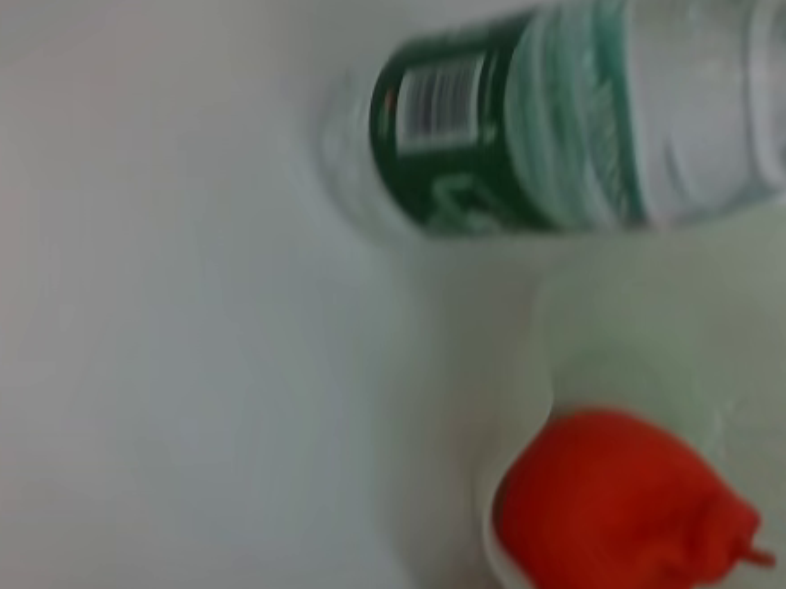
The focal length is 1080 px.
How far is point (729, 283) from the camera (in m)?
0.414
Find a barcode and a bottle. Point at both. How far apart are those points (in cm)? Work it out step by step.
Barcode: at (437, 99), depth ~ 27.4 cm
Bottle: at (657, 102), depth ~ 23.6 cm
Difference across the image ~ 5.0 cm
Depth difference = 27.4 - 23.6 = 3.8 cm
Distance = sqrt(difference across the image**2 + depth difference**2) = sqrt(5.0**2 + 3.8**2) = 6.3 cm
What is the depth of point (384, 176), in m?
0.297
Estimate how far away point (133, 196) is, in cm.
28.0
